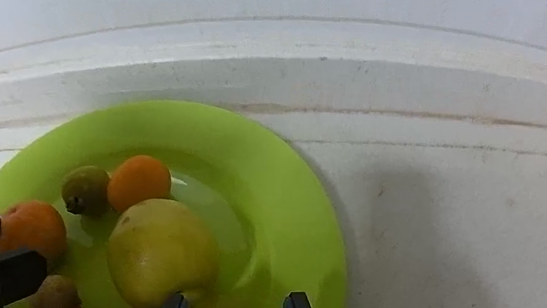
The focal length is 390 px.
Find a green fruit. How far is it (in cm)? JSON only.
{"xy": [161, 250], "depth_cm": 14.9}
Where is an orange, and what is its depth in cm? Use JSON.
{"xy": [140, 179], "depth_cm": 19.4}
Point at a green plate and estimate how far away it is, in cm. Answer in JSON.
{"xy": [256, 193], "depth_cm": 20.5}
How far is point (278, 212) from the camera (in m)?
0.194
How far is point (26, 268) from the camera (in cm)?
12.2
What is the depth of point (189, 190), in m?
0.219
